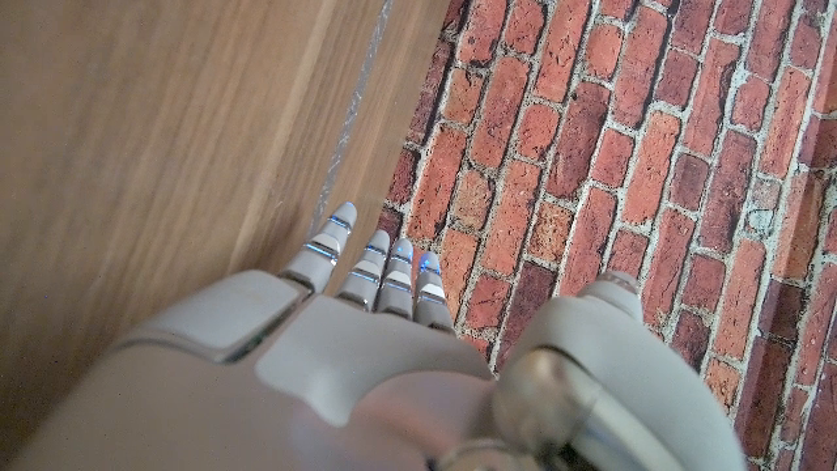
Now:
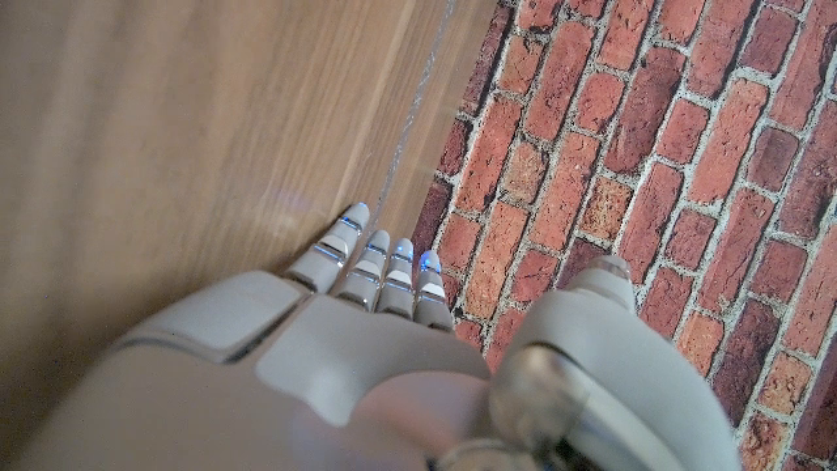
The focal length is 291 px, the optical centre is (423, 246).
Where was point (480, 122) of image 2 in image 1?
[428, 151]
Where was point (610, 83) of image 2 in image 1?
[546, 114]
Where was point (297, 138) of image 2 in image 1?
[148, 207]
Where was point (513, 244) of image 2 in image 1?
[465, 270]
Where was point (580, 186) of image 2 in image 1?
[525, 211]
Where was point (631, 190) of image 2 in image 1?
[571, 213]
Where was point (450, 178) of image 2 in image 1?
[400, 207]
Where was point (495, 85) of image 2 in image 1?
[440, 115]
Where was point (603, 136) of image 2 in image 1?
[543, 163]
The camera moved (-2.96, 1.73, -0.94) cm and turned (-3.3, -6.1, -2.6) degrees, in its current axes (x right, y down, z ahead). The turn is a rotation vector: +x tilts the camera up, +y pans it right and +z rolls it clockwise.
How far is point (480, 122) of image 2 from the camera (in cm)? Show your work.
Match in image 1: (428, 151)
Lens distortion: small, but non-square pixels can throw off triangulation
Estimated depth ≈ 49.0 cm
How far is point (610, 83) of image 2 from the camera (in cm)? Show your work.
Match in image 1: (546, 114)
Lens distortion: small, but non-square pixels can throw off triangulation
Estimated depth ≈ 45.8 cm
